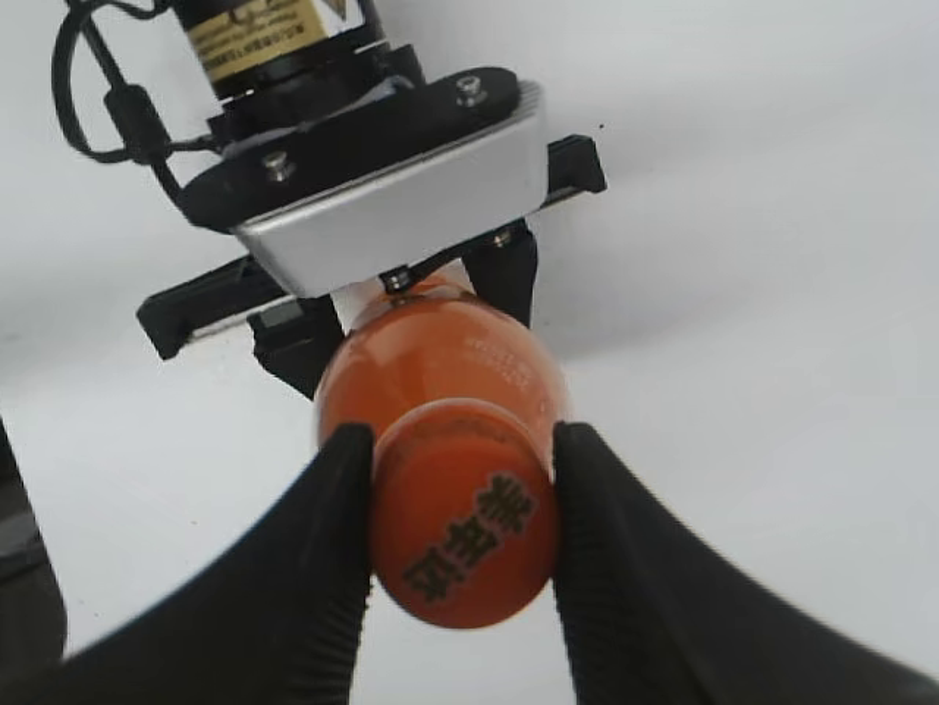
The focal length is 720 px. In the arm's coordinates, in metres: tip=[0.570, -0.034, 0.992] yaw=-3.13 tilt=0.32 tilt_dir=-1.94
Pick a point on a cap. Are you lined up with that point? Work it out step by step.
Cap: pixel (462, 533)
Spot straight below the gripper: (466, 475)
Offset right in the image ≈ -0.003 m
Offset up in the image ≈ -0.001 m
Image right, in the arm's axes = (cos(yaw), sin(yaw)) = (cos(-3.13), sin(-3.13)) = (-1.000, -0.012)
Image up, in the arm's axes = (-sin(yaw), cos(yaw)) = (0.012, -1.000)
Move = offset right × image right + offset up × image up = -0.003 × (-1.000, -0.012) + (-0.001) × (0.012, -1.000) = (0.003, 0.001) m
New position = tip + move = (0.570, -0.034) + (0.003, 0.001) = (0.573, -0.033) m
Distance to move = √(0.003² + 0.001²) = 0.003 m
Lined up (within 0.02 m)? 0.003 < 0.02, so yes
